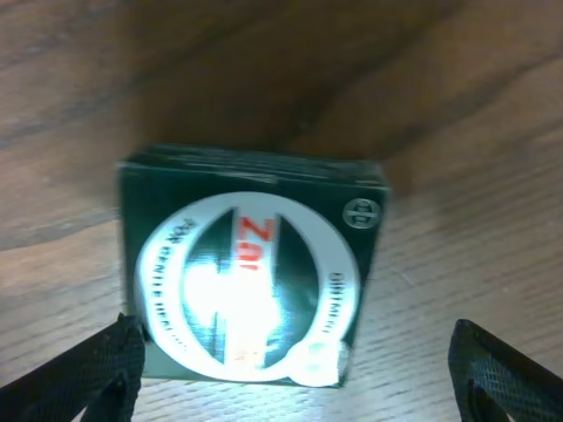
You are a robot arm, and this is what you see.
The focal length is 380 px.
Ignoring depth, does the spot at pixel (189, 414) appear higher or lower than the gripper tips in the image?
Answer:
lower
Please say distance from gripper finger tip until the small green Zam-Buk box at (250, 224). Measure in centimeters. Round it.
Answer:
3 centimeters
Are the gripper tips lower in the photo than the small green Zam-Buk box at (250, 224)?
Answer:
yes
